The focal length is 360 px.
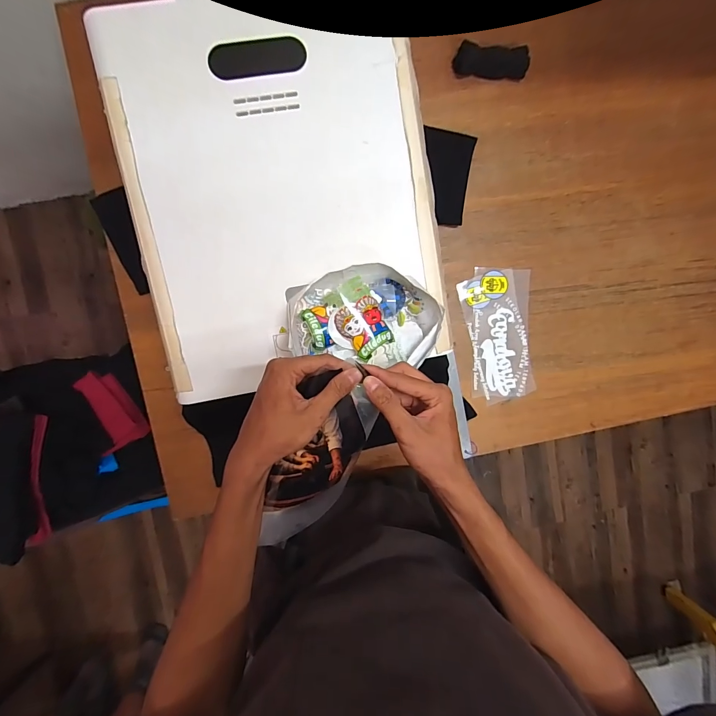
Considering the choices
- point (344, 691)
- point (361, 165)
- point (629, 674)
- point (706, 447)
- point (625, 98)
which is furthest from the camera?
point (706, 447)

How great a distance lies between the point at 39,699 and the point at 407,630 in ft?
6.93

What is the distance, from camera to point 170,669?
0.31 metres

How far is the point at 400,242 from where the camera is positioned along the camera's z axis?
50.7 centimetres

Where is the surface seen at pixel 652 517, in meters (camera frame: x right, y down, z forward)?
(1.379, 0.745, 1.698)

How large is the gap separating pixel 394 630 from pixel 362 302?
1.138 ft

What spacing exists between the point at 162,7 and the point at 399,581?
697 millimetres

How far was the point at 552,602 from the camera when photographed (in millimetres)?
335

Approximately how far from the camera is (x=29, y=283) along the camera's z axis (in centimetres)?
135.3

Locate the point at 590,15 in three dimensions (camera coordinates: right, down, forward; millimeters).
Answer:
(437, -644, 683)

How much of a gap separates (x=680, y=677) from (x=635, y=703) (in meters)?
1.93

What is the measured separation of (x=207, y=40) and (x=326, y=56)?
0.15 meters

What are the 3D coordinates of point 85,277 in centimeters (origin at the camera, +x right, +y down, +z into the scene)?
(-103.2, -30.6, 137.3)

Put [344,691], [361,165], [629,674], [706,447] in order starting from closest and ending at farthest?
[344,691], [629,674], [361,165], [706,447]

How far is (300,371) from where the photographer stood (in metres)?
0.35

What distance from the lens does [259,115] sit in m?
0.47

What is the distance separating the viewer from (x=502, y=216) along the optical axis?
2.242ft

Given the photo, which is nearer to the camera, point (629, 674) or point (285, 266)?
point (629, 674)

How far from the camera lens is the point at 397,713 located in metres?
0.22

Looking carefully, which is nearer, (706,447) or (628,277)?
(628,277)

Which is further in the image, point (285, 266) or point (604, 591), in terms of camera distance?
point (604, 591)

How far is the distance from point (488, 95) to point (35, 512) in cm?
115.0

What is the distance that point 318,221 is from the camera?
490 mm
